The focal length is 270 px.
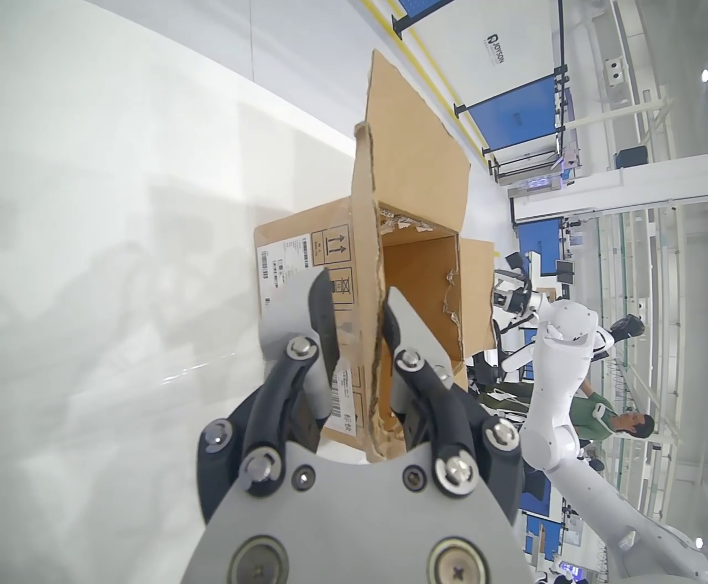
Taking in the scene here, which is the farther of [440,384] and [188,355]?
[188,355]

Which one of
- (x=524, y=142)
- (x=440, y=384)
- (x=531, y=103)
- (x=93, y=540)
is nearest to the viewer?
(x=440, y=384)

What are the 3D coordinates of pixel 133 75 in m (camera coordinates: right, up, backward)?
(-0.216, 0.206, -0.229)

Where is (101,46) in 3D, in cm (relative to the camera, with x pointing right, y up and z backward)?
(-23.3, 22.0, -20.7)

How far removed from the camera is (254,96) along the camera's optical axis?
1.095 feet

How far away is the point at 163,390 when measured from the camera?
243 mm

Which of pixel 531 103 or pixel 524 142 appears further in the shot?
pixel 524 142

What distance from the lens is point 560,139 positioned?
3.556 metres

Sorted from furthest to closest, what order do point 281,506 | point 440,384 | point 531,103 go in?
point 531,103 → point 440,384 → point 281,506

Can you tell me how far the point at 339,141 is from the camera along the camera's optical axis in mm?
466

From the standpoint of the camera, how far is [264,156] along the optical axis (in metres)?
0.345

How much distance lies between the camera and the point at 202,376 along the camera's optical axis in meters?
0.273

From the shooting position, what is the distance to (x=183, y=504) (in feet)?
0.800

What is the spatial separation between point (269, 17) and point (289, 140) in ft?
3.976

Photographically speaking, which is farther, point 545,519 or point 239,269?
point 545,519

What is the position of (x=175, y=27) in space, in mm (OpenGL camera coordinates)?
(-589, 843, -760)

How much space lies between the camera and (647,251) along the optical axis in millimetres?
4572

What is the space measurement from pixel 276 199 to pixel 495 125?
4.193m

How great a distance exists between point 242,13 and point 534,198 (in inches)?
229.31

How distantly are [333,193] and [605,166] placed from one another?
6217 mm

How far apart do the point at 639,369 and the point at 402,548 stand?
7.594 meters

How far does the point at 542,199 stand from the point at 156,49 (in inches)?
249.20

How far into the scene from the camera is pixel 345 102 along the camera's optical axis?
4.765 ft
